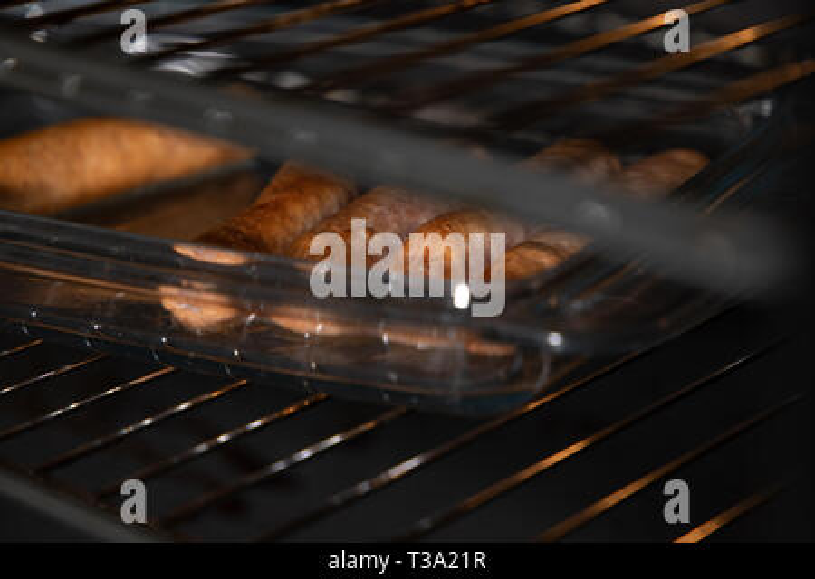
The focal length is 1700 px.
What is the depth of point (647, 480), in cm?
64.8
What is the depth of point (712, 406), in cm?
70.6
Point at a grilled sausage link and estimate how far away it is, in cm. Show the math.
Location: (629, 181)
Edges: (506, 268), (687, 149)
Apparent size = sqrt((687 - 506)^2 + (268 - 149)^2) = 217 px
True size ≈ 9.5 cm
Distance = focal length * true size / apparent size = 1700 * 9.5 / 217 = 74.4 cm
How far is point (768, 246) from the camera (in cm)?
44.6
